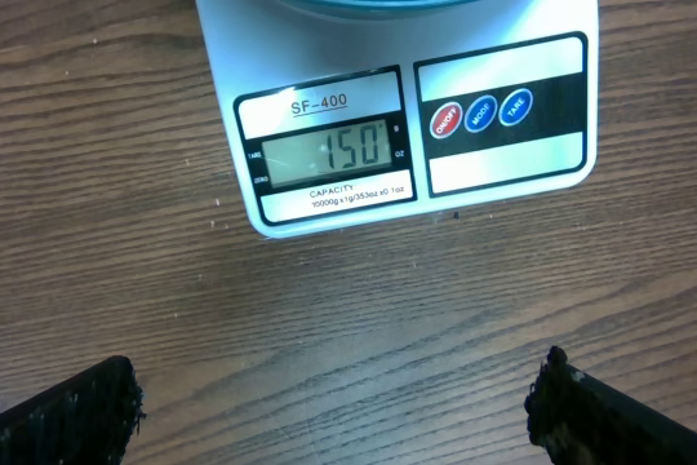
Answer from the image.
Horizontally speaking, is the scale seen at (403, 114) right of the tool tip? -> Yes
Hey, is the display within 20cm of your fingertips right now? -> Yes
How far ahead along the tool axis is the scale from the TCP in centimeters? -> Around 10cm
